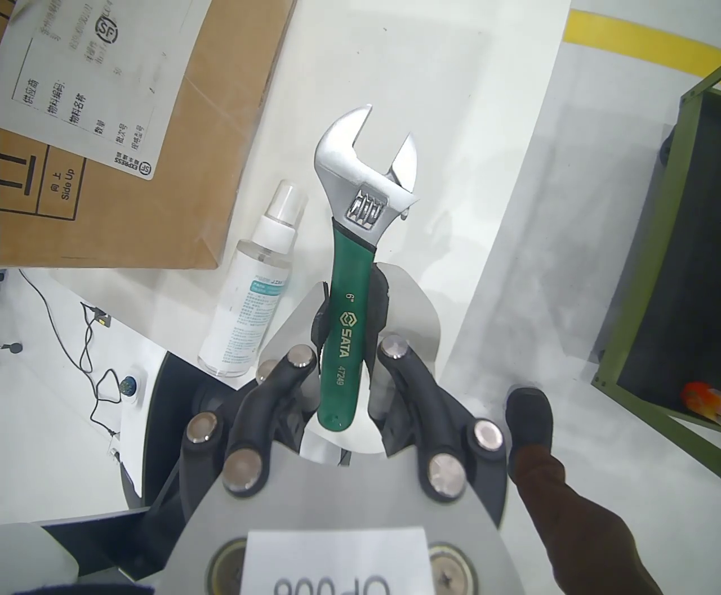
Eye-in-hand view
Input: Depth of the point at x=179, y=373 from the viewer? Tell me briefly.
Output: 25.7 inches or so.
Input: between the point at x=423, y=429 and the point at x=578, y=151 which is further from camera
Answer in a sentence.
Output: The more distant is the point at x=578, y=151.
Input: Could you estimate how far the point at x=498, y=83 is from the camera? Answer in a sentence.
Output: I'd estimate 6.1 inches.
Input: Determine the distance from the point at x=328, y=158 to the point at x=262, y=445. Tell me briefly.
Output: Around 3.7 inches, point to point.
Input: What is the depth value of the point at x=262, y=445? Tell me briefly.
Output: Estimated at 2.4 inches.
